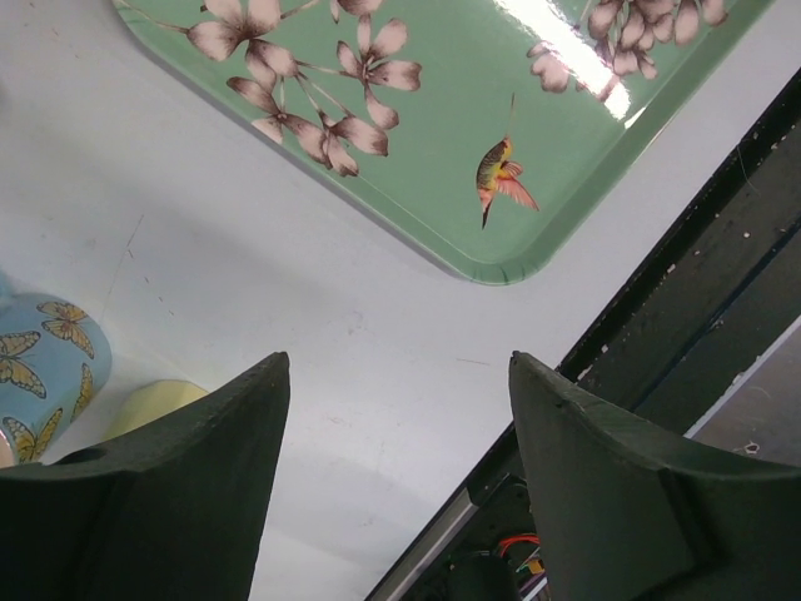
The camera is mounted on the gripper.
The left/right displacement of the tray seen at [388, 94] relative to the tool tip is 7 millimetres left.
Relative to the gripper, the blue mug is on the left.
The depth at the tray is 292 millimetres.
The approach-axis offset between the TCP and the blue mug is 82 millimetres.
